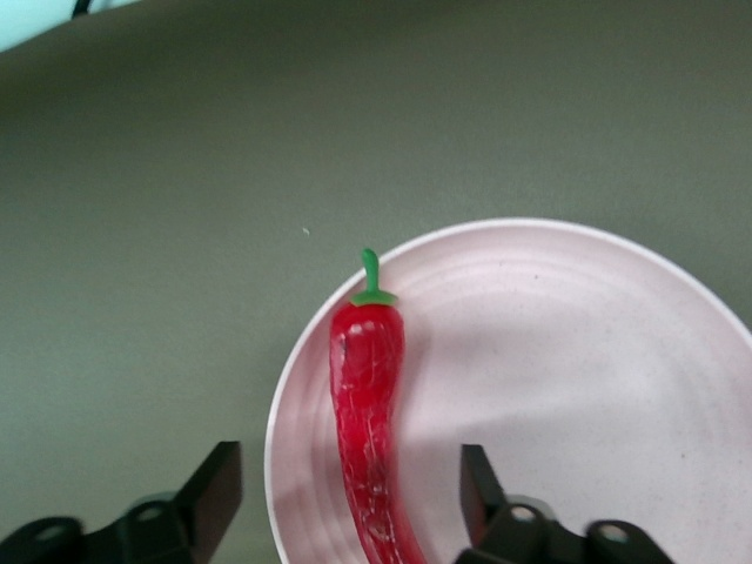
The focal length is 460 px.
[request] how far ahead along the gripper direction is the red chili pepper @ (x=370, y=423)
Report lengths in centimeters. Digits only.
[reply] 1.3
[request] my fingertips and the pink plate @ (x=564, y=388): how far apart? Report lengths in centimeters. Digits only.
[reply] 9.1
